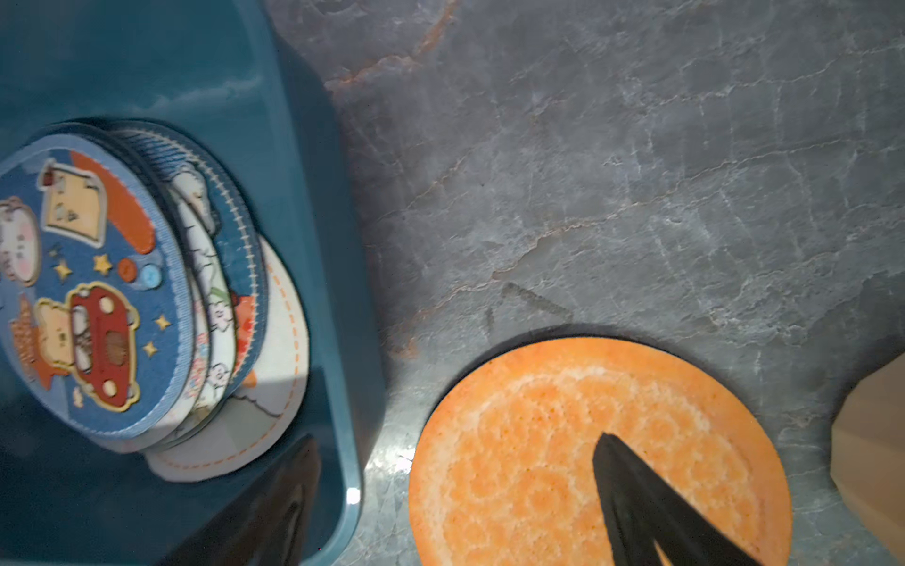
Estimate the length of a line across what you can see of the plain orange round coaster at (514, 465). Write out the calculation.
Real size ≈ 19.2 cm
Edge pixels: (415, 451), (775, 451)
Size in pixels = 775 - 415 = 360 px
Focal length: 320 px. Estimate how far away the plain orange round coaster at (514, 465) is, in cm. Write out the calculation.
Depth = focal length * real size / size in pixels = 320 * 19.2 / 360 = 17.1 cm
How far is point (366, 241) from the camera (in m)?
0.183
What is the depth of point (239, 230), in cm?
18.7
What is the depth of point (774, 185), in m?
0.150
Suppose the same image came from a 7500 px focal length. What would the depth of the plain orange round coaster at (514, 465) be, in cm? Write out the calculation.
Depth = focal length * real size / size in pixels = 7500 * 19.2 / 360 = 400.0 cm
